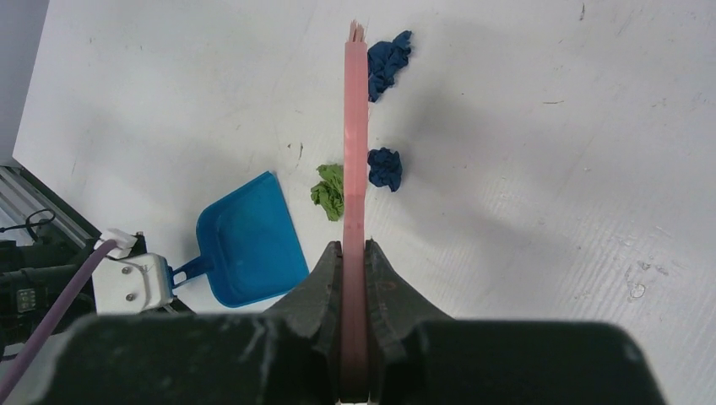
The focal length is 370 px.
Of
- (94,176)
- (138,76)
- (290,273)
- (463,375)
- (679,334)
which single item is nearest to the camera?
(463,375)

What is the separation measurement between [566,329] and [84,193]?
0.679 metres

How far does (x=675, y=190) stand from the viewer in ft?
0.783

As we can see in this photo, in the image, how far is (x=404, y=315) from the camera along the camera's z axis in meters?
0.074

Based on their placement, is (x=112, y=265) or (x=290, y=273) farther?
(x=290, y=273)

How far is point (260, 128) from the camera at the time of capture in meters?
0.402

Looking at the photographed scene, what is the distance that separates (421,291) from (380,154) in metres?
0.123

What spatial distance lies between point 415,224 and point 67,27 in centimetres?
66.5

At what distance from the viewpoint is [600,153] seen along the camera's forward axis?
25.8 centimetres

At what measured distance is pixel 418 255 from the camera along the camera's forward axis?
316 mm

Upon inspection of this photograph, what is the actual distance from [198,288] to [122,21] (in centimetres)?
40.4

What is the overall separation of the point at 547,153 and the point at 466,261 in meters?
0.104

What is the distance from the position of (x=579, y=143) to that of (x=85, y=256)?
0.408m

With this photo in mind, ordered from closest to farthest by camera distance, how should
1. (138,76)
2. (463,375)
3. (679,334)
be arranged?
(463,375) → (679,334) → (138,76)

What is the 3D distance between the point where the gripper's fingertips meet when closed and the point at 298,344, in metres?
0.108

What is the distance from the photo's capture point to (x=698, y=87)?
0.236 meters

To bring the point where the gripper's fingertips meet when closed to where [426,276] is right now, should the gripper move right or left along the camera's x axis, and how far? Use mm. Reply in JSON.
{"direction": "right", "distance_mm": 63}

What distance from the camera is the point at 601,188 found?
25.7cm

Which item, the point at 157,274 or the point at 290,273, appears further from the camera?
the point at 290,273

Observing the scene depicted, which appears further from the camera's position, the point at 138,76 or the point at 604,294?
the point at 138,76

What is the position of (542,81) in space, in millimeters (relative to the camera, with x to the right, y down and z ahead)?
(144, -91, 277)

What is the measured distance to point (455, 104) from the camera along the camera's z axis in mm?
306

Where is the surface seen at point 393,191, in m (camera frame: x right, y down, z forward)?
(0.035, -0.008, 0.328)

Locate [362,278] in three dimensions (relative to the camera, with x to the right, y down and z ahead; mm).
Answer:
(2, 23, 110)

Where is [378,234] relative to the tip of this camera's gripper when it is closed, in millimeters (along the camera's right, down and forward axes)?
(23, 13, 184)

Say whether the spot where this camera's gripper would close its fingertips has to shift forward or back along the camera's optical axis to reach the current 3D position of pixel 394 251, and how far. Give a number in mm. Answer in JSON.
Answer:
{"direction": "forward", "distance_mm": 177}

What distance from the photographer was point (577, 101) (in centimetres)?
26.6
